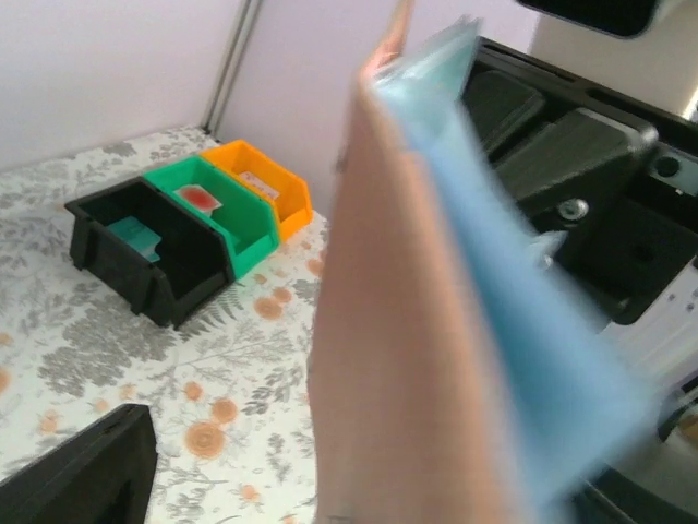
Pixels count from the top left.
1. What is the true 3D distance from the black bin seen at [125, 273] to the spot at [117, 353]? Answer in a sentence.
It comes to 8.8 centimetres.
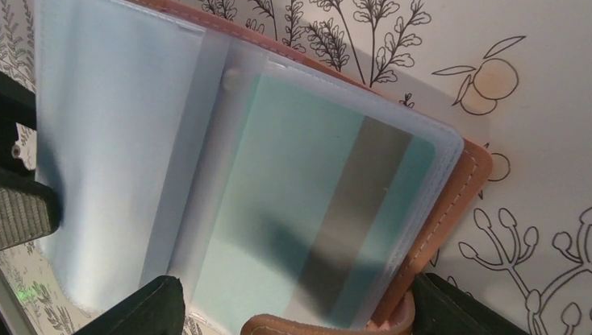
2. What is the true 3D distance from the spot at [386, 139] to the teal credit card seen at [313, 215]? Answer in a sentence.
It comes to 2.9 centimetres.
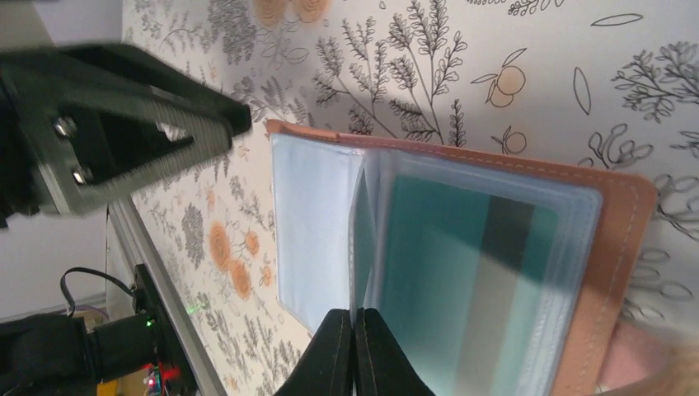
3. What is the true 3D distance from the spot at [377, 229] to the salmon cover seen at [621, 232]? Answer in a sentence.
It comes to 7.6 centimetres.
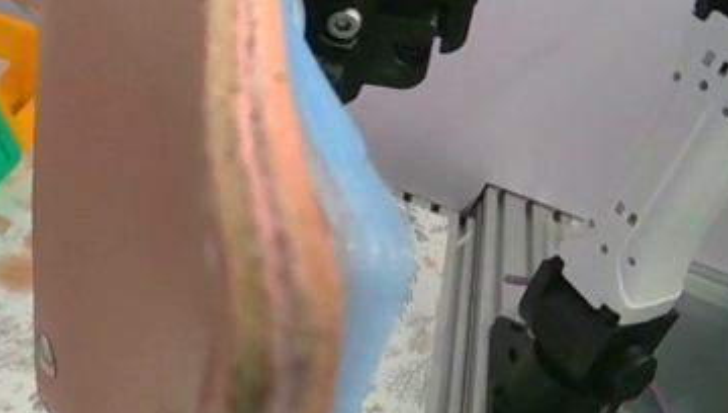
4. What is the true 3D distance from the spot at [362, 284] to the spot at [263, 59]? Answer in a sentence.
It comes to 2.3 centimetres.
